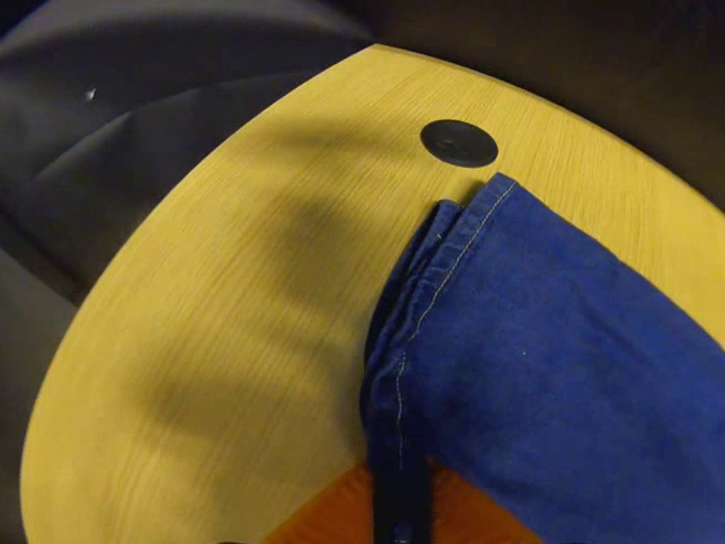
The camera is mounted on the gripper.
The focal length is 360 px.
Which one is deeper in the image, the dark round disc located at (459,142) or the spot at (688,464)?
the dark round disc located at (459,142)
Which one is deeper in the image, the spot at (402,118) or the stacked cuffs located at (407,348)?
the spot at (402,118)
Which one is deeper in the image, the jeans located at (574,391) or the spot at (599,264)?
the spot at (599,264)
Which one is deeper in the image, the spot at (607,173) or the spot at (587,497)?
the spot at (607,173)
